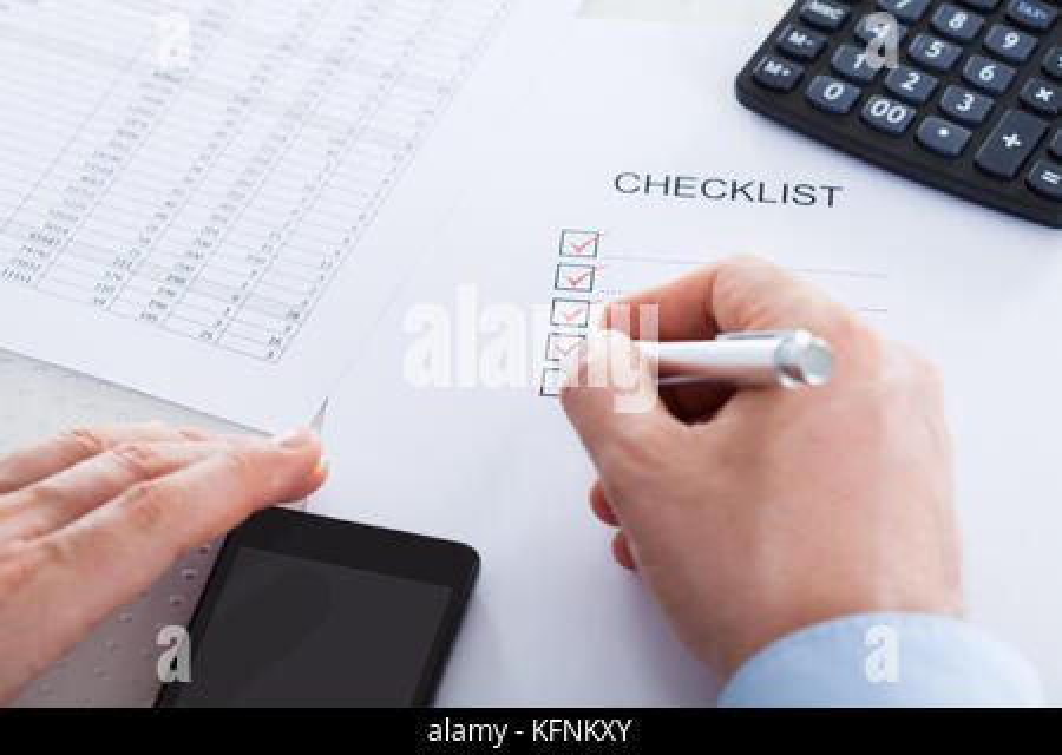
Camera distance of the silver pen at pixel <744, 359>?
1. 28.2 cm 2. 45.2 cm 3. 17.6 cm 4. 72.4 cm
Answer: 2. 45.2 cm
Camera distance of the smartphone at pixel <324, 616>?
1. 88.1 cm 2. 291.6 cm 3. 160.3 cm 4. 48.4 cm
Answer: 4. 48.4 cm
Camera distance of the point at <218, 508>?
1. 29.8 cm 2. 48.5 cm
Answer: 2. 48.5 cm
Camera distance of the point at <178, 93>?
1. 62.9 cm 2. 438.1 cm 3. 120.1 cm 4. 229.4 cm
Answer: 1. 62.9 cm
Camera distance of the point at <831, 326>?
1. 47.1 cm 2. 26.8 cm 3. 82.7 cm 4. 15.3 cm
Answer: 1. 47.1 cm
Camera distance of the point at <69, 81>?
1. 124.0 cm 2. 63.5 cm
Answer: 2. 63.5 cm
